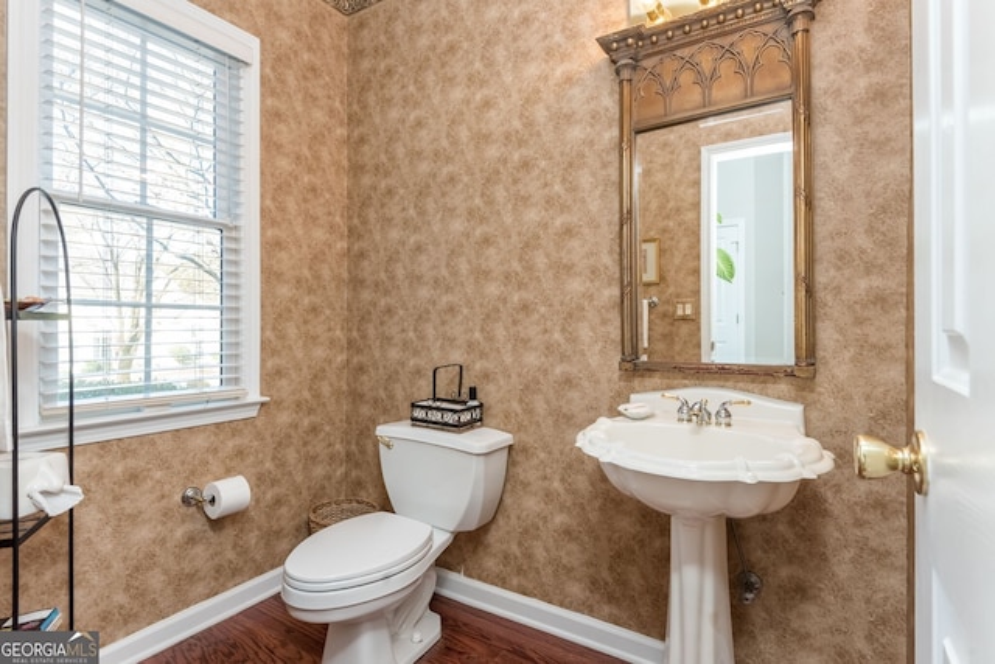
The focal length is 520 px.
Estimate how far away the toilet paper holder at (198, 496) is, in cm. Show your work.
Edges: (180, 500), (215, 497)
True size: about 13.1 cm
Size in pixels = sqrt((215 - 180)^2 + (500 - 497)^2) = 35 px
Distance from the camera = focal length * true size / size in pixels = 520 * 13.1 / 35 = 194.6 cm
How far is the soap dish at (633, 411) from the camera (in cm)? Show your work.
Edges: (618, 411), (654, 412)
True size: about 11.6 cm
Size in pixels = sqrt((654 - 618)^2 + (412 - 411)^2) = 36 px
Distance from the camera = focal length * true size / size in pixels = 520 * 11.6 / 36 = 167.6 cm
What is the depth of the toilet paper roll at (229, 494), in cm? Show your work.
Edges: (203, 504), (250, 489)
True size: about 18.6 cm
Size in pixels = sqrt((250 - 203)^2 + (504 - 489)^2) = 49 px
Distance from the camera = focal length * true size / size in pixels = 520 * 18.6 / 49 = 197.4 cm
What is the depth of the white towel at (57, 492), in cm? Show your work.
Edges: (39, 466), (83, 499)
True size: about 13.8 cm
Size in pixels = sqrt((83 - 39)^2 + (499 - 466)^2) = 55 px
Distance from the camera = focal length * true size / size in pixels = 520 * 13.8 / 55 = 130.5 cm
